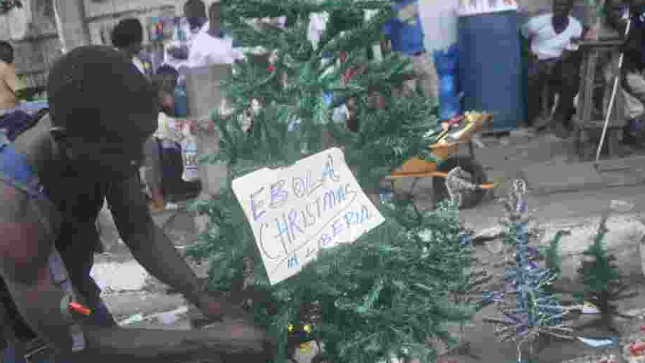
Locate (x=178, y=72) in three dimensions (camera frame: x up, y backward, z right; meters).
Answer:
(1.12, -7.75, -1.49)

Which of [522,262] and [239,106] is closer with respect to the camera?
[239,106]

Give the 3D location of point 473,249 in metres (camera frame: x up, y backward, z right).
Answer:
(-0.27, -2.93, 0.59)

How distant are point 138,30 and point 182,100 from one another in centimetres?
84

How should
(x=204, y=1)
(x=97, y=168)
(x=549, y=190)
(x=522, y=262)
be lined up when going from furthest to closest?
(x=204, y=1) → (x=549, y=190) → (x=522, y=262) → (x=97, y=168)

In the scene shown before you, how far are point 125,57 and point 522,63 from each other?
24.8ft

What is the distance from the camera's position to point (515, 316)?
3.49 metres

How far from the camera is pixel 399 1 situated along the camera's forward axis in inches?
315

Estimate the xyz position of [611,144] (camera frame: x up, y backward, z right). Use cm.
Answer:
(34, -679, 263)

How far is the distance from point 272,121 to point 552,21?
276 inches

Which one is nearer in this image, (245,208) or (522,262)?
(245,208)

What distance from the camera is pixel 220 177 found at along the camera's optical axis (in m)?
5.40

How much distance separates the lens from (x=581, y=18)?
8730 millimetres

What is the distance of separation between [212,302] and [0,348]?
0.66m

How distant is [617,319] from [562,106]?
4882 millimetres

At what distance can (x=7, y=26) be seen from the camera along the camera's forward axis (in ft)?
33.3

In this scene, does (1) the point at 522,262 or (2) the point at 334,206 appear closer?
(2) the point at 334,206

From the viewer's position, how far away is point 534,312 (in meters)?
3.43

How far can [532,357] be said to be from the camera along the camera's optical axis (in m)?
3.51

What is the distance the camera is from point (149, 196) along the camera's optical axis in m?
7.07

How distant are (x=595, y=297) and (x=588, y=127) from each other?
11.0ft

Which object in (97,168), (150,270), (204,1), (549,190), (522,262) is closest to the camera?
(97,168)

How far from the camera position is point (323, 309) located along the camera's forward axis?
1938 millimetres
